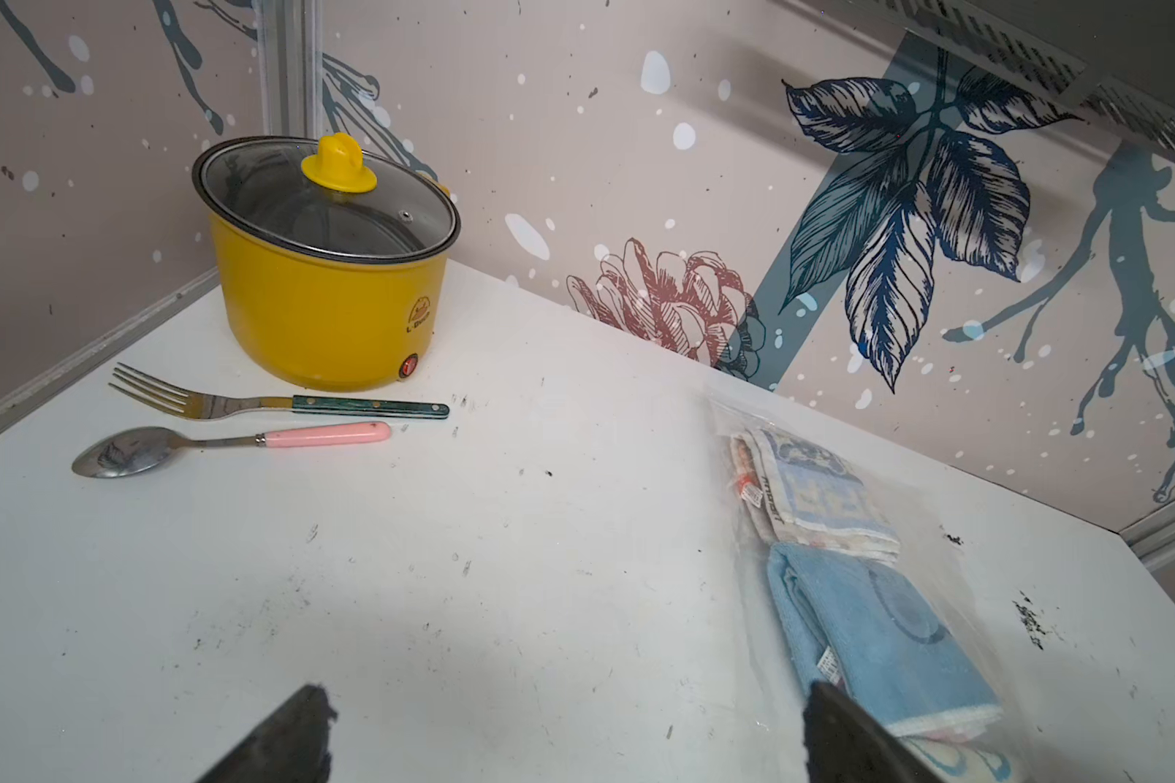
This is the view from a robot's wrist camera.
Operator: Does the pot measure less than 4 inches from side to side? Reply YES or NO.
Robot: NO
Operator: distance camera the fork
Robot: around 13.5 inches
